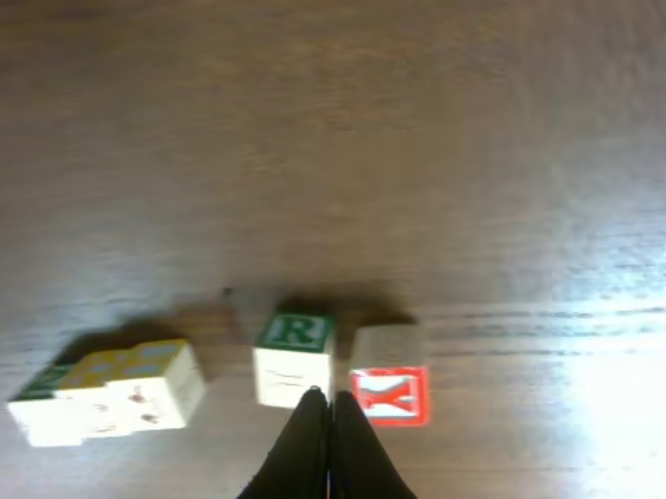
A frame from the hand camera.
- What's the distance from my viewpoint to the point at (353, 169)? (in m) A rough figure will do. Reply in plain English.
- The depth of the point at (353, 169) is 0.18 meters.
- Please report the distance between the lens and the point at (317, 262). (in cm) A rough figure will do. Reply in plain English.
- The range from the camera to the point at (317, 262) is 20 centimeters.
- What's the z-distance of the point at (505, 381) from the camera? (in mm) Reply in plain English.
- The camera sees the point at (505, 381) at a depth of 208 millimeters.
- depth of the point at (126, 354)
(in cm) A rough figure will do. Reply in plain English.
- The point at (126, 354) is at a depth of 22 centimeters.
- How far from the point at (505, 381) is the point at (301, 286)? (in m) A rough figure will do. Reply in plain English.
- The vector from the point at (301, 286) to the point at (505, 381) has a length of 0.10 meters.
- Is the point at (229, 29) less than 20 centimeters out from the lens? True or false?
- True.
